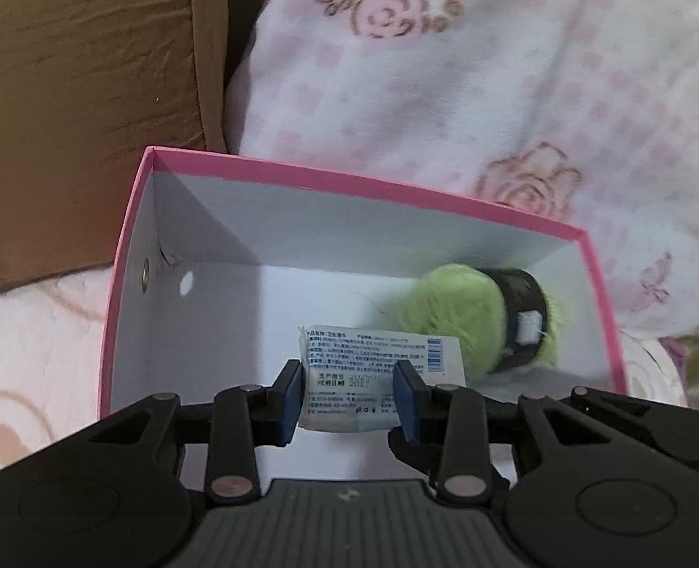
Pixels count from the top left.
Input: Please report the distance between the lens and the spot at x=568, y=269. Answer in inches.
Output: Looks like 10.3 inches.
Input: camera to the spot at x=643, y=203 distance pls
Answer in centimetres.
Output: The camera is 27.0 centimetres from the spot at x=643, y=203.
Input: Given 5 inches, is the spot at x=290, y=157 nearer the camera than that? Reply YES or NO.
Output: NO
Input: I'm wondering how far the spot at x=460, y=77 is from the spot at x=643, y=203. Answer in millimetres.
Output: About 213 millimetres.
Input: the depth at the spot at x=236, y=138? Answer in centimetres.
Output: Roughly 22.9 centimetres from the viewpoint.
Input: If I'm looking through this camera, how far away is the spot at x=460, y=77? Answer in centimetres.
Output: Somewhere near 19.0 centimetres.
